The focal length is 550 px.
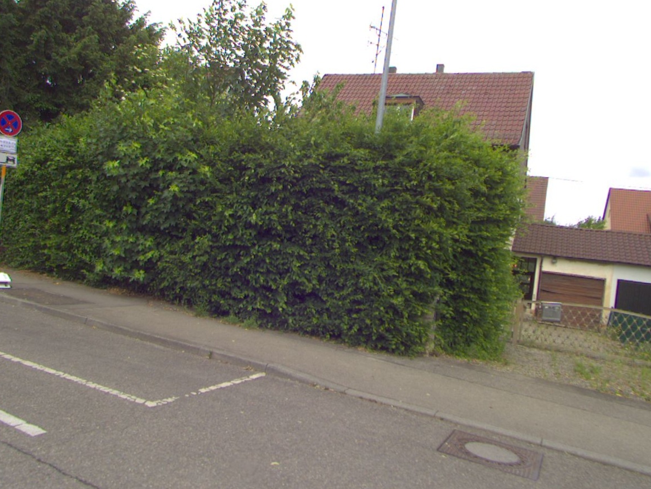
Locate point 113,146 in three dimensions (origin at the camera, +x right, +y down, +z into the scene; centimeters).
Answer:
(-396, -174, 1004)

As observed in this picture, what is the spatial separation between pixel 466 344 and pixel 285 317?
3.08 meters

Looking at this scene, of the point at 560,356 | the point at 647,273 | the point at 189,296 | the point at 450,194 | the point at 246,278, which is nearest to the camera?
the point at 450,194

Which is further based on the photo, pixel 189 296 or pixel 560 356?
pixel 560 356

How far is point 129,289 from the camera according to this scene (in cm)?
1073

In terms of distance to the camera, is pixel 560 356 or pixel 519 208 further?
pixel 560 356

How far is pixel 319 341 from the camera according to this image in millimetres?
8394

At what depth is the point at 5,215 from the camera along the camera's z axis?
39.0ft

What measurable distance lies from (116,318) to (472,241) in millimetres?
5744

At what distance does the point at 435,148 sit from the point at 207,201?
3.71m

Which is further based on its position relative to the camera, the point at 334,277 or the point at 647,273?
the point at 647,273

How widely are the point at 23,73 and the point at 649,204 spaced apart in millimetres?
58222

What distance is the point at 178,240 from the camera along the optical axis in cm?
966

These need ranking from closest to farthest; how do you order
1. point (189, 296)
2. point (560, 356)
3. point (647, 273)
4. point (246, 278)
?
point (246, 278), point (189, 296), point (560, 356), point (647, 273)

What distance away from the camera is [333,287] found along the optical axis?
28.1 ft

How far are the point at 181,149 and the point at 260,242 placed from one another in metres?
2.24

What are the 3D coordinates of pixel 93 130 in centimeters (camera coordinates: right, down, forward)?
(-513, -242, 1188)

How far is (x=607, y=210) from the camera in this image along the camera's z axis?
5998cm

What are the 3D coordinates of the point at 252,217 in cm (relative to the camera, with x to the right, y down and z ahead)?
(-113, -40, 851)

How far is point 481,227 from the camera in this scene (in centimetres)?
928

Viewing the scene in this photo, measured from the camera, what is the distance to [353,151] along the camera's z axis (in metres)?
8.24

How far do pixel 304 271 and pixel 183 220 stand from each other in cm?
238

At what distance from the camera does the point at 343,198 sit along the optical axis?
829 centimetres
